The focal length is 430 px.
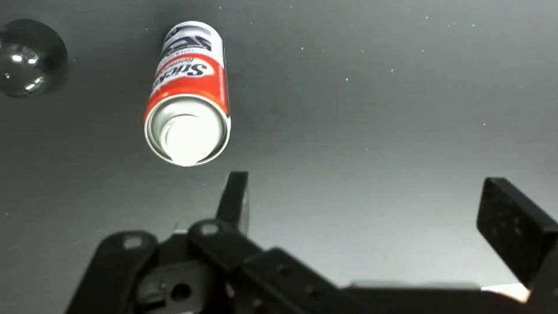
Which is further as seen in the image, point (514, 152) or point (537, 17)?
point (514, 152)

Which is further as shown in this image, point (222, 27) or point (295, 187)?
point (295, 187)

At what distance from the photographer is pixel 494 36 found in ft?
1.358

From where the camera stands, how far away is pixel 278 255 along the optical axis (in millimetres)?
97

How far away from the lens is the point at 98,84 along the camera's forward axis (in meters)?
0.389

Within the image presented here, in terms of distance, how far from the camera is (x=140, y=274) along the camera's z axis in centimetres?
9.8

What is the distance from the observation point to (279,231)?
51.8 centimetres

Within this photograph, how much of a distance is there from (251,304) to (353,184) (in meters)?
0.409

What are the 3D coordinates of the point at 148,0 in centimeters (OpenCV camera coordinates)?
(-10.8, -13.0, 35.4)

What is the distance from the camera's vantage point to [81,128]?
41.1cm

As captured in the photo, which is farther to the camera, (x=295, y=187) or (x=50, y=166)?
(x=295, y=187)

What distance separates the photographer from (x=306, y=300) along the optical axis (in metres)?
0.083

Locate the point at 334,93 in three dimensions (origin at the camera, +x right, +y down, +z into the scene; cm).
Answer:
(5.6, -6.4, 42.6)

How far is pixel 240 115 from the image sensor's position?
42.5cm

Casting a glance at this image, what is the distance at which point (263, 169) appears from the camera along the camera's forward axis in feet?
1.526

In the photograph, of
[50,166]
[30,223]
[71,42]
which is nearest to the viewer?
[71,42]

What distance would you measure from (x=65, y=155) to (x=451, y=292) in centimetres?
41.2

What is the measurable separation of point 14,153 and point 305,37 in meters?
0.298

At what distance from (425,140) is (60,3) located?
1.233 feet

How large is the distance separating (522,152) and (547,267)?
0.469m

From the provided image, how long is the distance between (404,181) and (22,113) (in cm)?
40.1

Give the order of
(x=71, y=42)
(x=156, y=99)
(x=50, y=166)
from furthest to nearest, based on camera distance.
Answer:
(x=50, y=166) → (x=71, y=42) → (x=156, y=99)

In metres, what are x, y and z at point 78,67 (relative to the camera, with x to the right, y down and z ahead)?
(-0.176, -0.078, 0.377)
